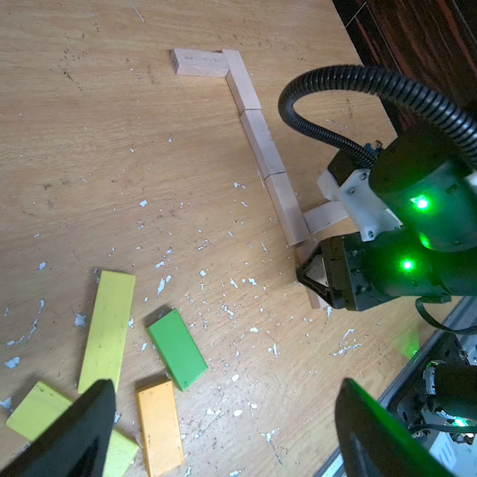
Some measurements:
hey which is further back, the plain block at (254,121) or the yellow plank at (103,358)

plain block

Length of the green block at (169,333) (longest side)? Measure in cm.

5.9

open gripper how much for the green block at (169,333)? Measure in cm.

3.0

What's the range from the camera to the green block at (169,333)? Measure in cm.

23.8

